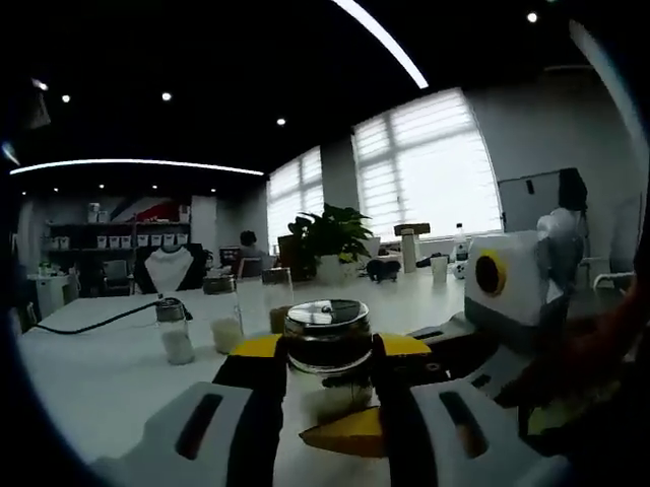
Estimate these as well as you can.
Input: What is the depth value of the point at 441,231?
Output: around 2.09 m
Input: what is the distance from camera to the point at 341,140 minus the distance to the point at 192,358
Output: around 2.72 m
Input: Checking: how far is the point at 441,124 from my camera right now?
Output: around 1.97 m
Input: 3 m: is the point at 484,188 farther than that from the camera?
Output: no
Input: What depth does the camera see the point at 508,300 at?
Output: around 0.08 m
Input: How far does the camera sit from the point at 300,154?
Output: around 3.63 m
Input: I'd like to know the distance between the point at 341,140 and the point at 508,300.
Output: around 3.25 m
Input: What is the distance between the point at 192,358 and the point at 484,188, measured point to point?
Output: around 2.41 m
